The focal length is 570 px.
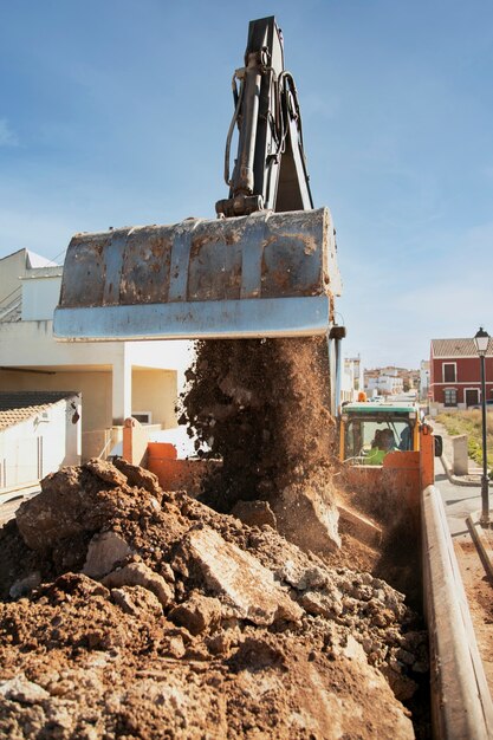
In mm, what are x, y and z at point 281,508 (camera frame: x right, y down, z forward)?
(268, 1049, 4336)

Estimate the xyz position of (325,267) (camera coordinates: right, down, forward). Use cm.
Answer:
(46, -60, 334)

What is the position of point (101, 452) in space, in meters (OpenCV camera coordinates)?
(-3.63, 2.05, 14.34)

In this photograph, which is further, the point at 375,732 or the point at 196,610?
the point at 196,610

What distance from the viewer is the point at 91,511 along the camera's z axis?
3295 millimetres

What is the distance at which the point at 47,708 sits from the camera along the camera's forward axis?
186cm

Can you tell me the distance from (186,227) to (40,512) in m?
1.97

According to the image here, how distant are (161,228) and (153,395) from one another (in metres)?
15.0

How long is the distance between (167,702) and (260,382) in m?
2.72

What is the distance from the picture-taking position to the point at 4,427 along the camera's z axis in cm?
1148

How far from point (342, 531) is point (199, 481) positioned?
1.31m

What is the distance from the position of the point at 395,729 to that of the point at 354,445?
670 cm

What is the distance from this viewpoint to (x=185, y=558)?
2930 mm

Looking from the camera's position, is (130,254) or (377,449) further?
(377,449)

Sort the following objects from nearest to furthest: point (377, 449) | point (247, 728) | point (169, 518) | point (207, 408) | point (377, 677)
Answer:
point (247, 728), point (377, 677), point (169, 518), point (207, 408), point (377, 449)

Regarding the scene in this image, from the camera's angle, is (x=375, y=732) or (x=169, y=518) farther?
(x=169, y=518)

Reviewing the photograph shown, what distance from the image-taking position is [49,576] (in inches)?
125

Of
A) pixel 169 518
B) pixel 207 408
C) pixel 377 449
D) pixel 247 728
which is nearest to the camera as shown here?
pixel 247 728

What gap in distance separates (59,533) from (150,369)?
45.9ft

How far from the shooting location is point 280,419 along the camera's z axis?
4500 mm

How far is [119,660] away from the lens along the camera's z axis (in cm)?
219

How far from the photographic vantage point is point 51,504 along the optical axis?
11.3 ft

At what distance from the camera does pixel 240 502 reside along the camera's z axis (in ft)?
13.6
